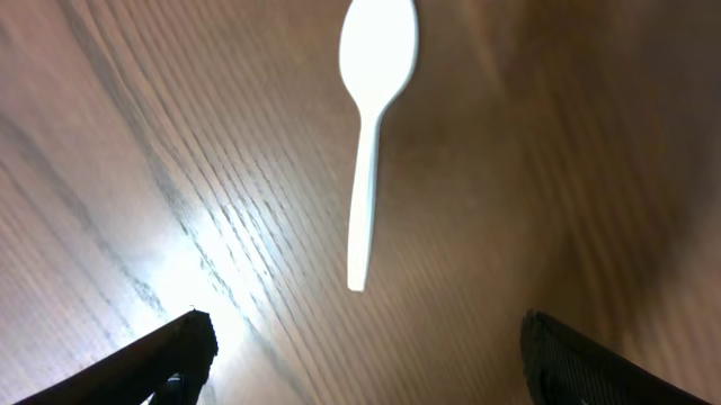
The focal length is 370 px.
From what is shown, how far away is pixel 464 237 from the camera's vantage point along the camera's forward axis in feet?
0.706

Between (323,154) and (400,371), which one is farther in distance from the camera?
(400,371)

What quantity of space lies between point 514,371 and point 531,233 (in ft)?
0.297

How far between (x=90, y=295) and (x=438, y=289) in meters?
0.207

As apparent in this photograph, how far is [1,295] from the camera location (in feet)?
0.698

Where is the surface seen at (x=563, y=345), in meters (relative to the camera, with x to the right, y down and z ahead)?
(0.042, 0.030, 0.076)

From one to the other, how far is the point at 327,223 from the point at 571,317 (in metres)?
0.162

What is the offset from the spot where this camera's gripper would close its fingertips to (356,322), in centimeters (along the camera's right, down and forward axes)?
(-0.3, 3.9, 12.7)

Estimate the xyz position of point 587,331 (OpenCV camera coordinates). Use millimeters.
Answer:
(141, 81, 227)

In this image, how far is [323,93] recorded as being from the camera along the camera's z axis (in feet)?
0.656

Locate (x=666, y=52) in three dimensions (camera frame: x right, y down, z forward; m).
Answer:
(0.169, -0.084, 0.201)

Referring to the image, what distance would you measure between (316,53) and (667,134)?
20.5 centimetres

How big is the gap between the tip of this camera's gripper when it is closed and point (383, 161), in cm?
12.6

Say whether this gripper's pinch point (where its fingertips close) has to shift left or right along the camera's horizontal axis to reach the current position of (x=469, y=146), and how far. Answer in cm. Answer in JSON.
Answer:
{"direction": "right", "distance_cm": 6.1}

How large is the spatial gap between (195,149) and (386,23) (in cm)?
12.5

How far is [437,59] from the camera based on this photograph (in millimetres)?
199

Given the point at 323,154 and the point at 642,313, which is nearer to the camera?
the point at 323,154

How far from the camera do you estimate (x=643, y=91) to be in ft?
0.671

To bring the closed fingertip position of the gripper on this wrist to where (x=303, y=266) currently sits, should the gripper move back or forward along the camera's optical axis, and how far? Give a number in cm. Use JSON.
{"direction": "forward", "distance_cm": 12.0}

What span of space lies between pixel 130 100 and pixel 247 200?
82mm

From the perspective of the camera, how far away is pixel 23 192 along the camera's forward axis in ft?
0.668

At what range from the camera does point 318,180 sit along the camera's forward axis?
207mm

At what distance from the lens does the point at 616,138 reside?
8.21 inches

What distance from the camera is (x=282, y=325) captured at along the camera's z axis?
0.725 feet
